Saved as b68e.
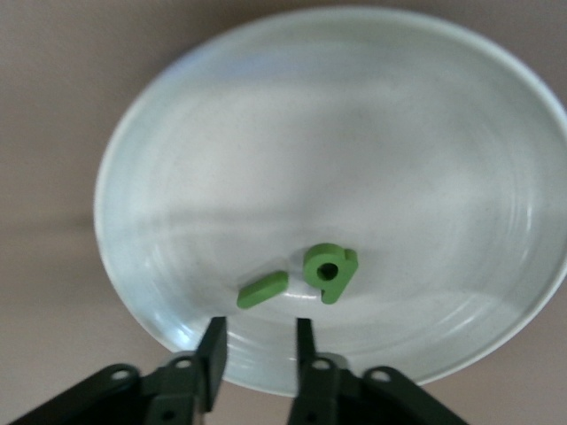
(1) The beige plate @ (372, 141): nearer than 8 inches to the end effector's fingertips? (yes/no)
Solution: Yes.
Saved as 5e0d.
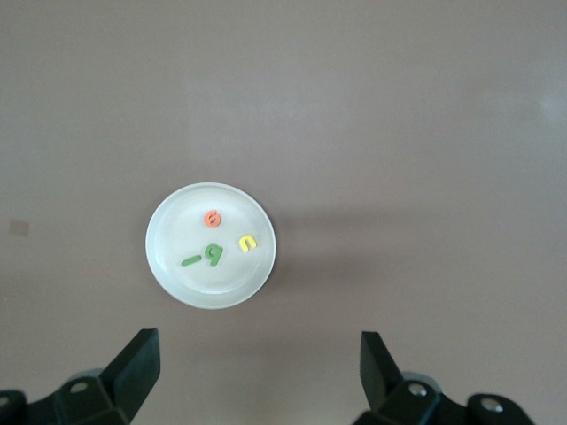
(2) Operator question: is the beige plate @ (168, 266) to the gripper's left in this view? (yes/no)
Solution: Yes.
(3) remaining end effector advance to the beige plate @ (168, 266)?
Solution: About 14.8 inches.
